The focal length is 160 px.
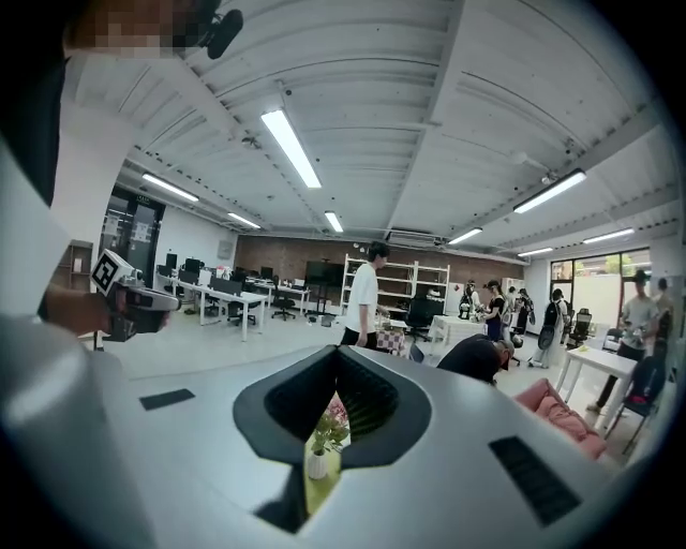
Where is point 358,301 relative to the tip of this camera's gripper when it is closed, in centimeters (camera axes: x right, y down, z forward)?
(19.2, 25.2, 137.8)

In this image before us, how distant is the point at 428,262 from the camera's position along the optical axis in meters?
4.415

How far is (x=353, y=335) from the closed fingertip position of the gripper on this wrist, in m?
1.628

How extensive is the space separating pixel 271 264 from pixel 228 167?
325.1 cm

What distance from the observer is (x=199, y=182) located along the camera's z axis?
2.600 m

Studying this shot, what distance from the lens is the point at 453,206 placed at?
8.626ft

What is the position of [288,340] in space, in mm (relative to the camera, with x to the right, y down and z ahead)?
(-980, 1407, 2969)

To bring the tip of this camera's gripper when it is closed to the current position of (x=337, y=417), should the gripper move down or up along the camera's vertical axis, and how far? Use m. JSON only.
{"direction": "down", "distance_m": 0.307}

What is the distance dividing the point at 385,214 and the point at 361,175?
5.050ft

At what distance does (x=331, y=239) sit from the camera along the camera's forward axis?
4819mm

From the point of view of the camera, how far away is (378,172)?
215.7 centimetres

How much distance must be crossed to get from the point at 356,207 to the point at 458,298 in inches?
148.78

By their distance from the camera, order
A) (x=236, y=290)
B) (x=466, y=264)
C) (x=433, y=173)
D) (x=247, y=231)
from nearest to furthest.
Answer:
(x=433, y=173) → (x=236, y=290) → (x=466, y=264) → (x=247, y=231)

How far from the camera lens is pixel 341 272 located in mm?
4829

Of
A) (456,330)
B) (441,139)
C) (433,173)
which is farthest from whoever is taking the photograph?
(456,330)

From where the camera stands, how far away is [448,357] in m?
1.106

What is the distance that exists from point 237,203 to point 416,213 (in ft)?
14.563

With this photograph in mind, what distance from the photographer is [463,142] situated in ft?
4.060

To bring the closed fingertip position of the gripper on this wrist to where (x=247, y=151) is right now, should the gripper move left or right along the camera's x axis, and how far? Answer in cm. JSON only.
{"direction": "left", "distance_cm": 130.8}

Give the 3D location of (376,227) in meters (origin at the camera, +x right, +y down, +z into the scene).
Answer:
(1.077, -1.167, 4.440)

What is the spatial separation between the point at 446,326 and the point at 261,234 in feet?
18.039

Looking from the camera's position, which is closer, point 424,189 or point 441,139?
point 441,139

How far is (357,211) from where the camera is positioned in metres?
3.682

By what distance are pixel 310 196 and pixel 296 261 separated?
2.303 meters

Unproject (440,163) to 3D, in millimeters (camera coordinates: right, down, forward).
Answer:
(1324, -1380, 1693)

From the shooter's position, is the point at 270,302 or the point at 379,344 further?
the point at 270,302

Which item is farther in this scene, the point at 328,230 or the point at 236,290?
the point at 328,230
